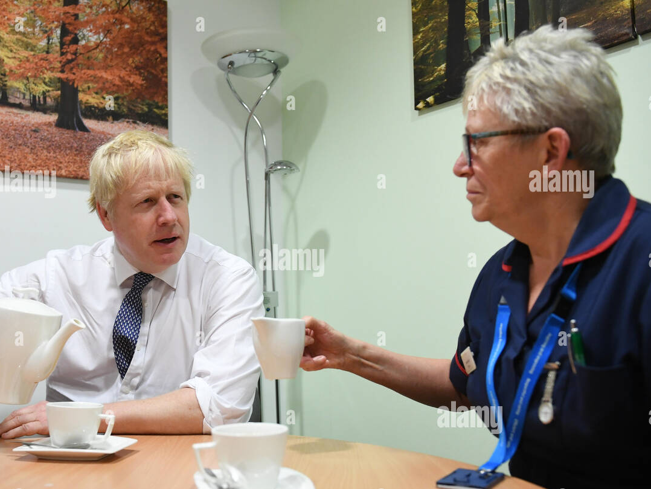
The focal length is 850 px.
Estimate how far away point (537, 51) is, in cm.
121.6
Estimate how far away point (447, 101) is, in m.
2.110
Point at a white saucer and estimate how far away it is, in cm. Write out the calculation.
Pixel: (76, 454)
Opposite edges: (14, 451), (134, 443)
Apparent size = √((134 − 14)² + (451 − 443)²) = 120 px
Real size ≈ 16.8 cm
Depth = focal length × real size ÷ apparent size = 850 × 16.8 ÷ 120 = 119.0 cm
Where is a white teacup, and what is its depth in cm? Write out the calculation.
Pixel: (247, 454)
Opposite edges: (194, 445), (283, 460)
Apparent size = √((283 − 194)² + (460 − 445)²) = 90 px
Real size ≈ 10.1 cm
Depth = focal length × real size ÷ apparent size = 850 × 10.1 ÷ 90 = 95.4 cm
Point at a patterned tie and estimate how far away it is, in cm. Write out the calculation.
Pixel: (128, 324)
Opposite edges: (121, 379), (140, 271)
Apparent size = √((140 − 121)² + (379 − 271)²) = 110 px
Real size ≈ 21.2 cm
Depth = focal length × real size ÷ apparent size = 850 × 21.2 ÷ 110 = 163.8 cm
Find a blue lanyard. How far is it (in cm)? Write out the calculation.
Pixel: (529, 370)
Opposite edges: (488, 469), (579, 263)
Apparent size = √((579 − 488)² + (469 − 263)²) = 225 px
Real size ≈ 30.5 cm
Depth = focal length × real size ÷ apparent size = 850 × 30.5 ÷ 225 = 115.2 cm
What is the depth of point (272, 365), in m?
1.186
